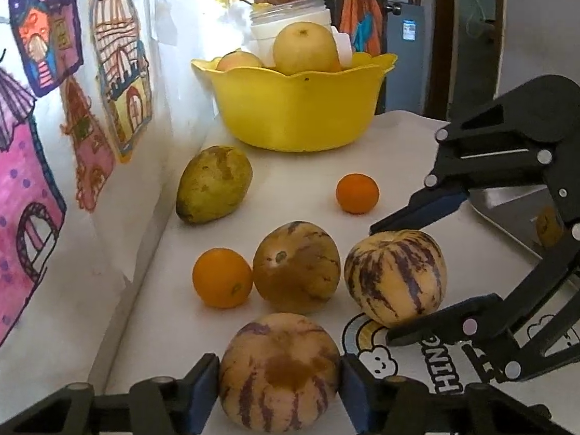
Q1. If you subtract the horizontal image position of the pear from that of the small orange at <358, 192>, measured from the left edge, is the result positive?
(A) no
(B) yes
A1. B

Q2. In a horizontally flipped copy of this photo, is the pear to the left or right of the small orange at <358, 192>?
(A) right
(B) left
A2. A

